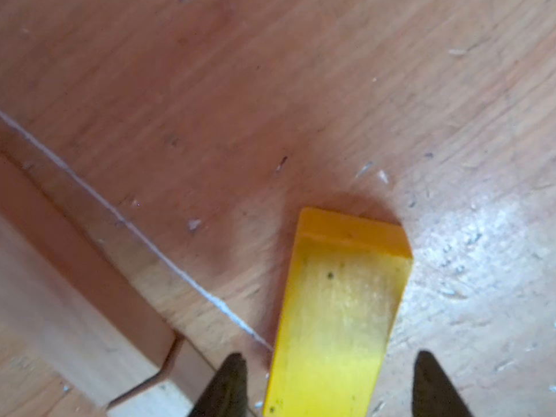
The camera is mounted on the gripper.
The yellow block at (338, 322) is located 0.4in from the end effector's fingertips.
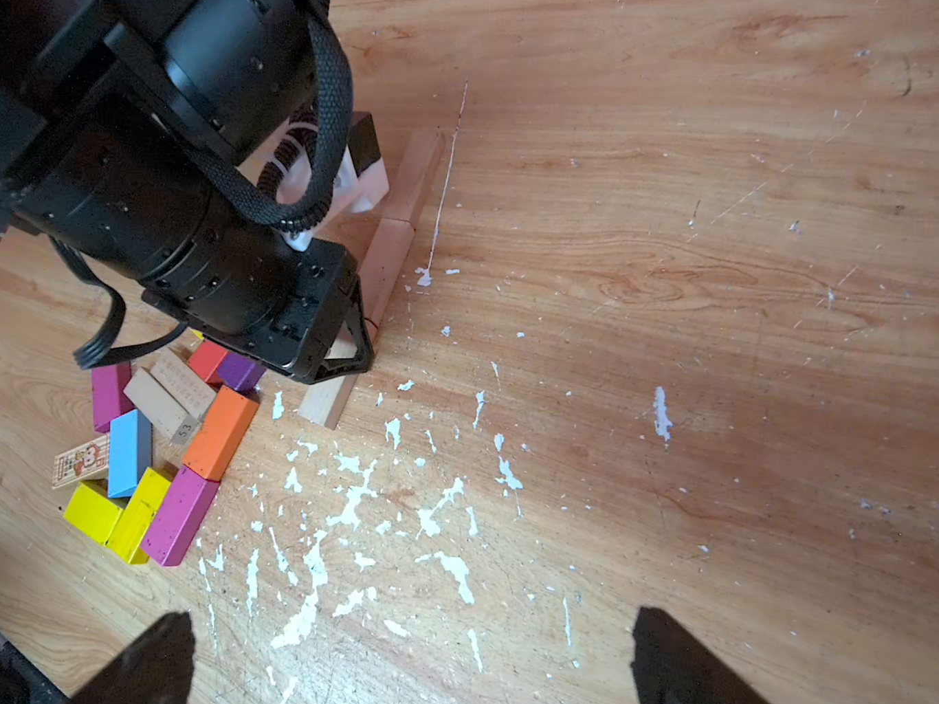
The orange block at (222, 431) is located 11.1in from the end effector's fingertips.
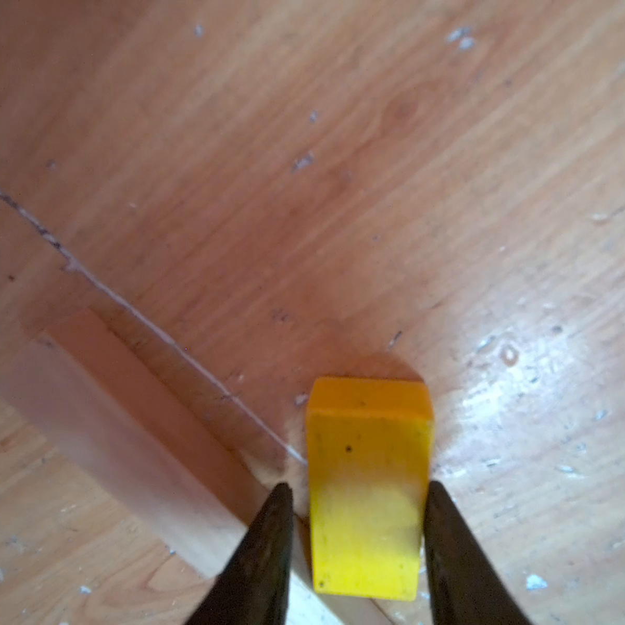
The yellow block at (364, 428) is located 1.2in from the end effector's fingertips.
